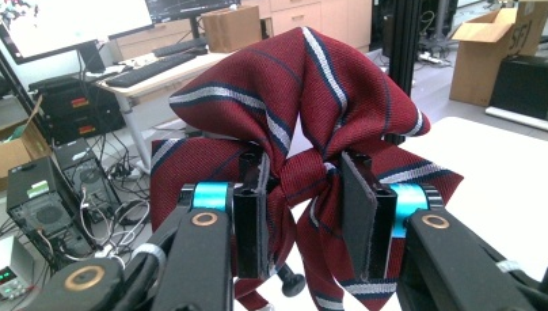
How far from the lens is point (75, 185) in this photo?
1.346m

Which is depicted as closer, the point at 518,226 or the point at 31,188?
the point at 518,226

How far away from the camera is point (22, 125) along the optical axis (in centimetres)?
193.8

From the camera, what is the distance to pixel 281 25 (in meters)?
2.730

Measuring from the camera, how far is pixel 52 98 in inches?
84.09

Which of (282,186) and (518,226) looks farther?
(518,226)

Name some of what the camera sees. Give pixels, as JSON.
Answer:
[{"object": "striped red bow tie", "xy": [305, 98]}]

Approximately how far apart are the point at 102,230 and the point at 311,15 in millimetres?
2558

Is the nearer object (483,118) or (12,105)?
(483,118)

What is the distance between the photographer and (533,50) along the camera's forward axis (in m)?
1.965

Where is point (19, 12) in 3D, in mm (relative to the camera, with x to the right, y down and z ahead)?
(-950, -532, 1100)

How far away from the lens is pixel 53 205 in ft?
3.755

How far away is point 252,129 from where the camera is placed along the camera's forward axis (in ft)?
0.317

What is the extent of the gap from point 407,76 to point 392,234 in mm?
1453

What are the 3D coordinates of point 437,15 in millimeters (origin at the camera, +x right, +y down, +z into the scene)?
(1745, -1492, 3133)

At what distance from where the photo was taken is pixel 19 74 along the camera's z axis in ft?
7.273

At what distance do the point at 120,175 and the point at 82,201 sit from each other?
1.539 feet

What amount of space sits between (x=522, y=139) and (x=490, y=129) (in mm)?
57
